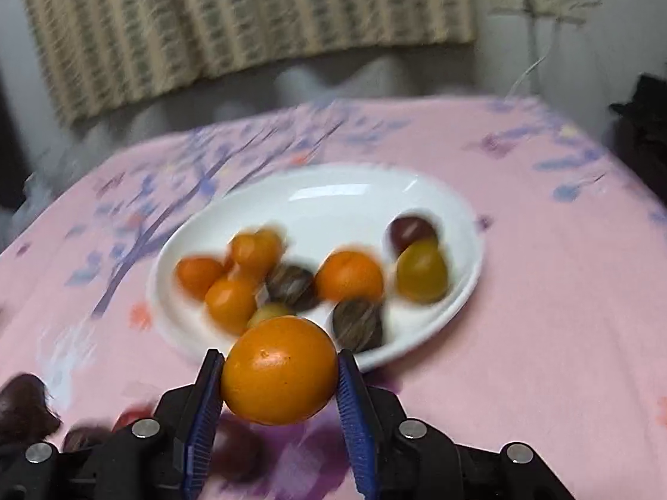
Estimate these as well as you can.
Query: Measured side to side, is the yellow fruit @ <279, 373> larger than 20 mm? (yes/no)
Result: Yes
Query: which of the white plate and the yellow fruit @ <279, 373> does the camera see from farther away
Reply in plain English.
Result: Between the yellow fruit @ <279, 373> and the white plate, the one that lies farther from the camera is the white plate.
